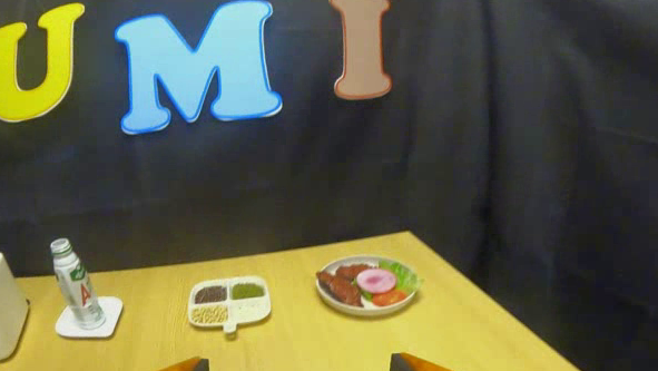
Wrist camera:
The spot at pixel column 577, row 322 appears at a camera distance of 25.8 inches.
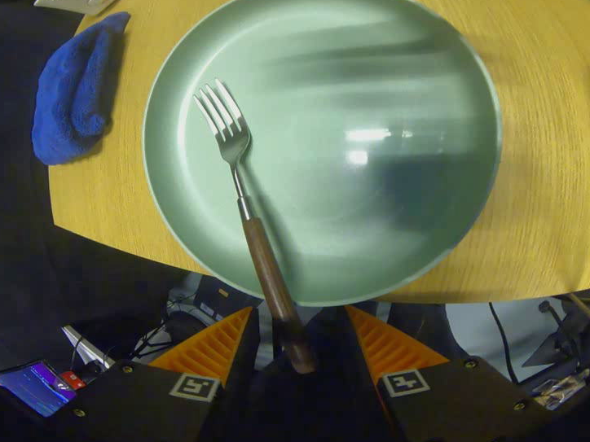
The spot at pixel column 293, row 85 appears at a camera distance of 5.3 inches.
